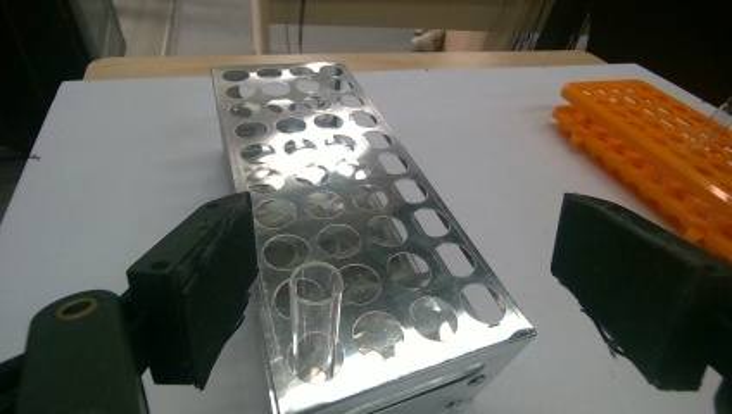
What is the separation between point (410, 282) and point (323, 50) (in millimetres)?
2096

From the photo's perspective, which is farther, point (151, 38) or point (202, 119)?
point (151, 38)

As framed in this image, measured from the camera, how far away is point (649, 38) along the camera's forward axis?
1.125 meters

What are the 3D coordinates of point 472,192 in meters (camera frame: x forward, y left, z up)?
(0.322, -0.091, 0.013)

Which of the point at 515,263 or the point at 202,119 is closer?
the point at 515,263

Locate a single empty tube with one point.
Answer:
[313,319]

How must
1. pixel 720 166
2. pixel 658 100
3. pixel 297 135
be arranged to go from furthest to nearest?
pixel 658 100, pixel 720 166, pixel 297 135

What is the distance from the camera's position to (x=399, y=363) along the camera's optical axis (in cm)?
13.1

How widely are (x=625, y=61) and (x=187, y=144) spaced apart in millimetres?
1420

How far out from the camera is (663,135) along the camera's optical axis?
0.342m

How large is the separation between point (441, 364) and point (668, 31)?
1375mm

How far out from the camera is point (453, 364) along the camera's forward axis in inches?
5.41

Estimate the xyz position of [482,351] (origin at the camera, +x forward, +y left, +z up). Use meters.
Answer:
(0.141, -0.044, -0.054)

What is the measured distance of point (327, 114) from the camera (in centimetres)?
24.1

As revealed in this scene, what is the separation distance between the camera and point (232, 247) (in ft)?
0.266

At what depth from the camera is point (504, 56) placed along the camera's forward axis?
2.022ft

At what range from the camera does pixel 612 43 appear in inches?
49.81

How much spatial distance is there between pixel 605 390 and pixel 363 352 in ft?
0.540

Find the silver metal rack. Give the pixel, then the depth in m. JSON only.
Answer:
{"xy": [346, 173], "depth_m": 0.201}
